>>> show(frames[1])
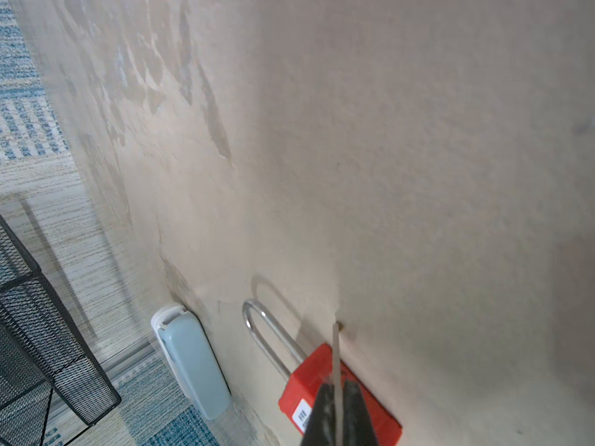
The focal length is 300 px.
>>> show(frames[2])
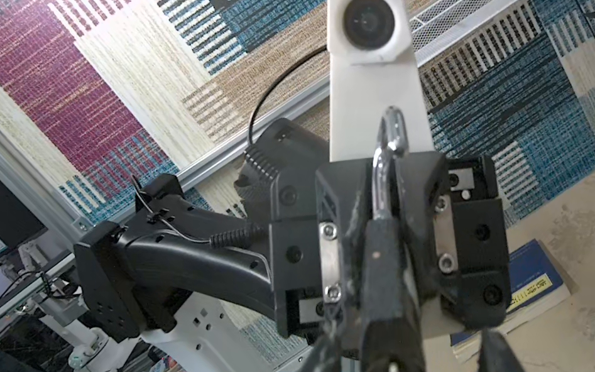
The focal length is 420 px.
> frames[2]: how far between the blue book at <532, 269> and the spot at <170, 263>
roughly 50.3 cm
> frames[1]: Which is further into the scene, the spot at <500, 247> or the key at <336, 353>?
the key at <336, 353>
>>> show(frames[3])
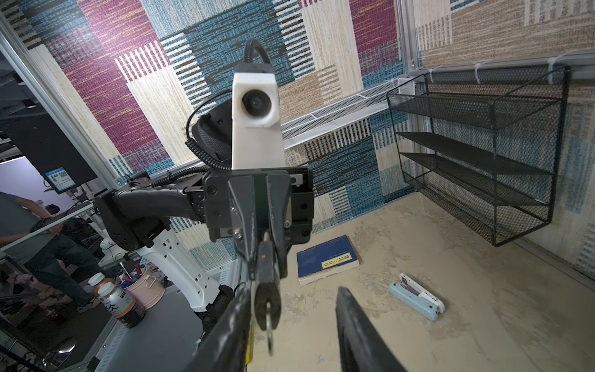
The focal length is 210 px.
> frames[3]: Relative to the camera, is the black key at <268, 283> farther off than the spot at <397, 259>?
no
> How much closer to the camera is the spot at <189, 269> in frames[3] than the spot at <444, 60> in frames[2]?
23.1 cm
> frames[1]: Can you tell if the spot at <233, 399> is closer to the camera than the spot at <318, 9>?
no
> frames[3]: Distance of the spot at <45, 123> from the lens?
roughly 64.9 cm
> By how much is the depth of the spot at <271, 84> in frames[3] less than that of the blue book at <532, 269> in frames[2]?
44.5 cm
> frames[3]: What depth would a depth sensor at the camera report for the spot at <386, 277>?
roughly 55.2 cm
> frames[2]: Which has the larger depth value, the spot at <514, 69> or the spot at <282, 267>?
the spot at <514, 69>
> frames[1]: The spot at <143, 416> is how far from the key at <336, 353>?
roughly 68.4 cm
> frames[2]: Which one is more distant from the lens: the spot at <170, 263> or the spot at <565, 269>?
the spot at <565, 269>
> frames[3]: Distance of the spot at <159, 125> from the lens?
roughly 65.3 cm
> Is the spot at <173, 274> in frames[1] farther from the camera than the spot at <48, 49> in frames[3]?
no
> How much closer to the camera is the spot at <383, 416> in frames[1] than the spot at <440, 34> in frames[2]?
48.1 cm
